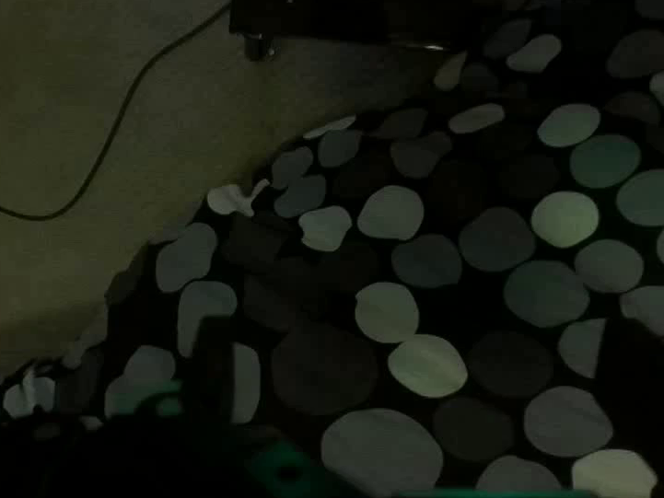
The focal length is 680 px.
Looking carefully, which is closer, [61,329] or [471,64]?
[471,64]

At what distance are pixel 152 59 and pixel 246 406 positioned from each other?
921mm

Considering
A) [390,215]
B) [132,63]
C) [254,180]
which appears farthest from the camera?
[132,63]

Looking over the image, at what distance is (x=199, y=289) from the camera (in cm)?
64.1

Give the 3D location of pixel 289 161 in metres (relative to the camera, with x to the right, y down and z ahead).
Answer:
(-0.046, -0.093, 0.719)

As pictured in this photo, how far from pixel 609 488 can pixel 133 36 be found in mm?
1128

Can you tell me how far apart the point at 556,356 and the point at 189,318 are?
0.321 meters

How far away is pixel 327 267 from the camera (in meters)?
0.589

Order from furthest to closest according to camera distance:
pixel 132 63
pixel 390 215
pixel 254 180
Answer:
pixel 132 63, pixel 254 180, pixel 390 215

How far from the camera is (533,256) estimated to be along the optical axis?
1.741 ft

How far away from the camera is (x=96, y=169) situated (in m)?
1.324

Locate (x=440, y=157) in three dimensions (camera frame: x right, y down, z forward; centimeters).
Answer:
(9.4, -8.0, 60.4)

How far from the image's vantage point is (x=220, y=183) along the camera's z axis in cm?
129.0

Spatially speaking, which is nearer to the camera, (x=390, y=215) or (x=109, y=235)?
(x=390, y=215)

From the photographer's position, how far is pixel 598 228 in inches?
20.24

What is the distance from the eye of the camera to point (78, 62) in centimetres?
129.6

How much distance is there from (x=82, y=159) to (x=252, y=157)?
1.157 ft

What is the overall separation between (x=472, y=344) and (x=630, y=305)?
4.41 inches

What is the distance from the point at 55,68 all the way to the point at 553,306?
1131 mm

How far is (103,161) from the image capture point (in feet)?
4.329

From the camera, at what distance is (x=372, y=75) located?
4.012 feet

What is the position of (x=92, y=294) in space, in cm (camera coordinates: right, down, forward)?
(-49.6, 9.3, 136.5)

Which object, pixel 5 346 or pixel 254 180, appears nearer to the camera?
pixel 254 180
